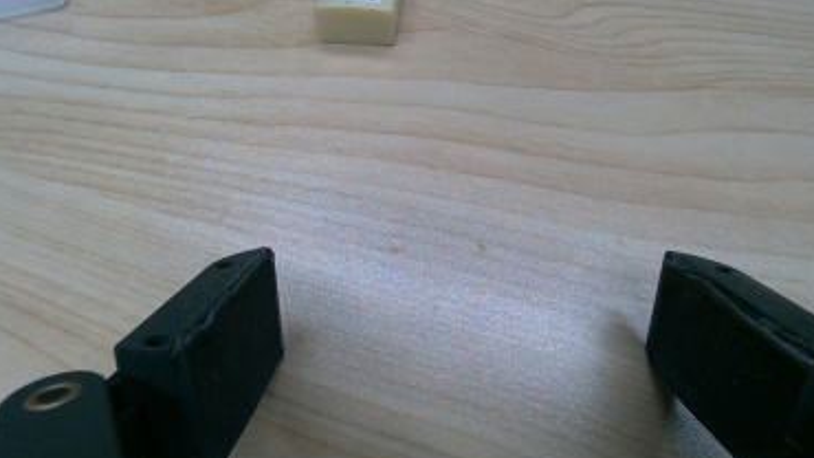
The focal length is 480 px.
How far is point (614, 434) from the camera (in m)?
0.094
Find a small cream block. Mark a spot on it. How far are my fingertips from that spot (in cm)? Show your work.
Where the fingertips would meet: at (461, 289), depth ≈ 11.2 cm
Small cream block: at (357, 20), depth ≈ 13.7 cm
Ahead = object depth - fingertip depth = 13.7 - 11.2 = 2.5 cm
Right of the fingertips ≈ -2.8 cm
Down from the fingertips ≈ -7.6 cm
Straight-line distance = √(ahead² + right² + down²) = √(2.5² + (-2.8)² + (-7.6)²) = 8.5 cm
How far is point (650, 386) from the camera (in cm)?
9.8
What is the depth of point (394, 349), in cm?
10.2
